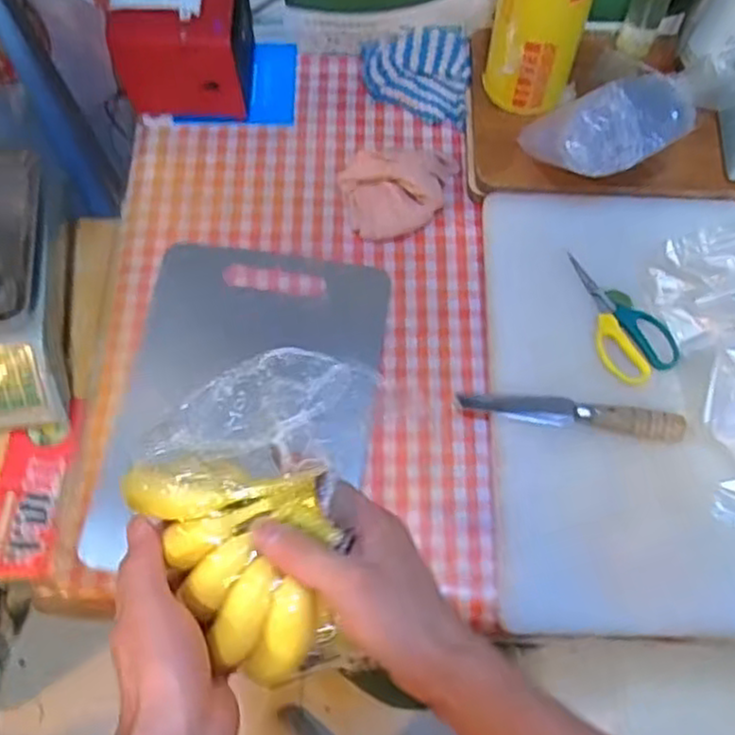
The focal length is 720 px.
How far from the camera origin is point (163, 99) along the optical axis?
81.2 cm

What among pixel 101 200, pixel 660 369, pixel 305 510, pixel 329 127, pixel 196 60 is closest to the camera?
pixel 305 510

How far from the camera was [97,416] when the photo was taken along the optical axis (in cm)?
69.3

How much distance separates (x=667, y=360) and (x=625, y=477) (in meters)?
0.123

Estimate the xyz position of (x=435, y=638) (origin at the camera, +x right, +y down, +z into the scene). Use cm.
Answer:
(3.5, 14.0, 36.5)

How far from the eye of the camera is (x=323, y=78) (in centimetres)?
87.3

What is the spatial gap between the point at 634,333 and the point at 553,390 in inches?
4.06

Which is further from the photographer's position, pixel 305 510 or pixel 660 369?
pixel 660 369

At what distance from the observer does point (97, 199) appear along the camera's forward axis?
1068 millimetres

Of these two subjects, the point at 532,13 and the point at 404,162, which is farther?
the point at 404,162

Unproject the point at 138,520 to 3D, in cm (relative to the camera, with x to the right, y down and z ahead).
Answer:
(-13.0, 8.7, 41.3)

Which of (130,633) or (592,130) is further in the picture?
(592,130)

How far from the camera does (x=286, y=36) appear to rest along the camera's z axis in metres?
0.873

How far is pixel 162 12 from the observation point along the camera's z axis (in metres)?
0.751

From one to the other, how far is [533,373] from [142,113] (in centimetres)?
52.6

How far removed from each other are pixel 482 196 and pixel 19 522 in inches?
25.07

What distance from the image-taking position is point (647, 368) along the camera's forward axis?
67.0 centimetres

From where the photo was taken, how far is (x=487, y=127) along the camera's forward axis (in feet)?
2.647

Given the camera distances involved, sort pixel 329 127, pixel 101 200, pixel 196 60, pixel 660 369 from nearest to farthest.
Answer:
pixel 660 369, pixel 196 60, pixel 329 127, pixel 101 200

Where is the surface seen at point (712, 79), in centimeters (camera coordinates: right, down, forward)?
(36.6, -30.4, 75.9)

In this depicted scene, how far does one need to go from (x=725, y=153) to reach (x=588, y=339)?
0.275m

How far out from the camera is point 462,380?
704mm

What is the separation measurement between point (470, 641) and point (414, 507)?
0.287 m
